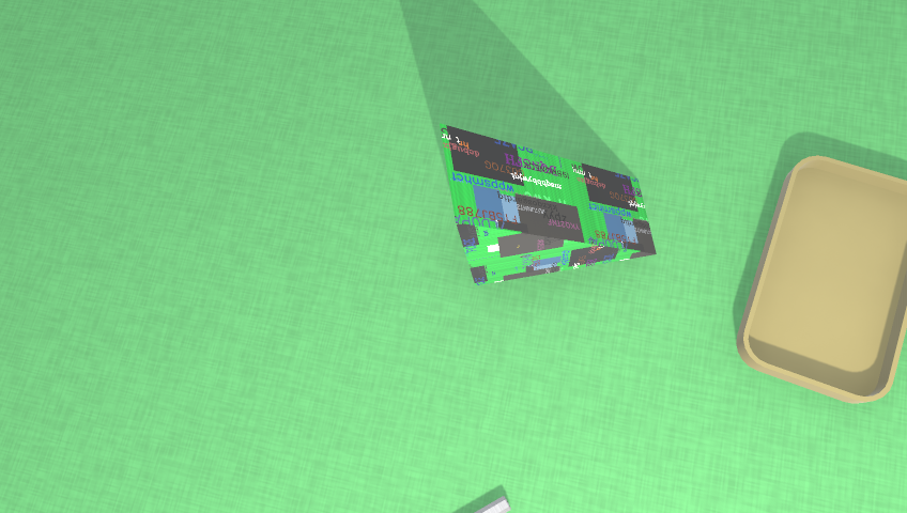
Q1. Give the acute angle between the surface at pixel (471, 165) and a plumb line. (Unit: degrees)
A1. ~42 deg

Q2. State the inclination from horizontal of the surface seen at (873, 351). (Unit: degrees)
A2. ~0 deg

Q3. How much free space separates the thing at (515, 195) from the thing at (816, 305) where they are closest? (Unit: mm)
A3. ~59 millimeters

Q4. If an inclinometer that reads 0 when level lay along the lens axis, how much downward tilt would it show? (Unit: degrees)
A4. ~73 deg

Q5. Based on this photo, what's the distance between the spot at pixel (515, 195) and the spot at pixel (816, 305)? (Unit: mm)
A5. ~203 millimeters

